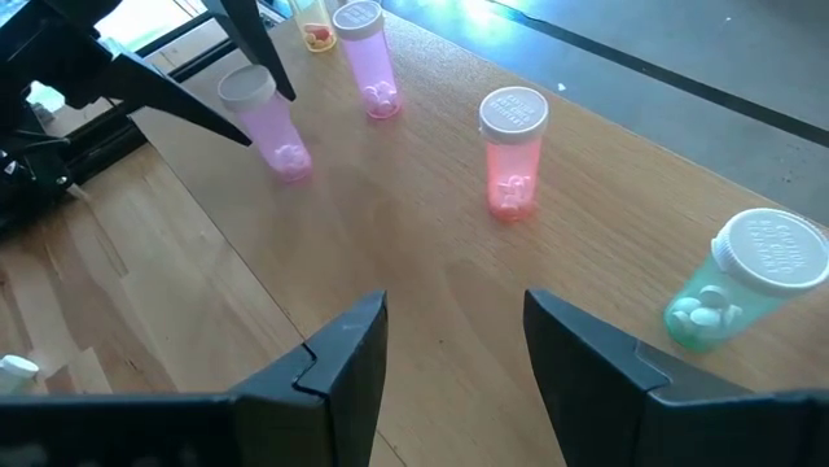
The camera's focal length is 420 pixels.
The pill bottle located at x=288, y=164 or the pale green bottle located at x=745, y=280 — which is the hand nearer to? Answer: The pale green bottle.
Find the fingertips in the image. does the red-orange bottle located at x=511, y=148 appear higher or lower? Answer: Higher.
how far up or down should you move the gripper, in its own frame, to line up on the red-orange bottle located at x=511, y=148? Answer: Up by 29 millimeters.
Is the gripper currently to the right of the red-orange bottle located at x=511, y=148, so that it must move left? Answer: No.
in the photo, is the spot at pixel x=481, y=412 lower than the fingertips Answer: Yes.
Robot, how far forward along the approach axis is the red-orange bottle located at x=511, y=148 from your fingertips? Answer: 71 millimeters.
